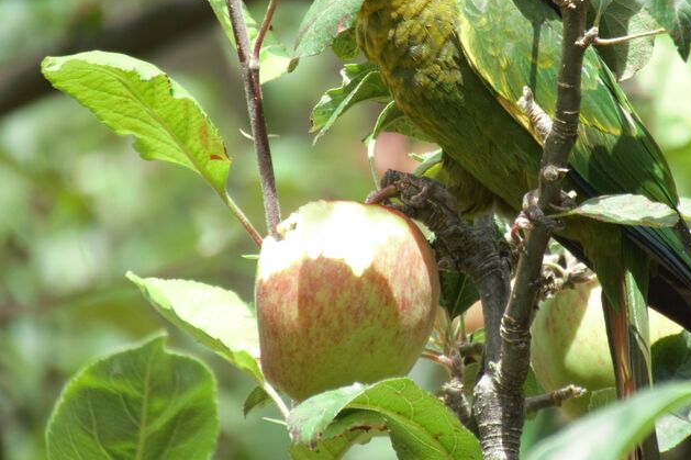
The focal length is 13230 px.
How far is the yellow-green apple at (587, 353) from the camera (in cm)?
437.7
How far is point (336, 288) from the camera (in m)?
4.297
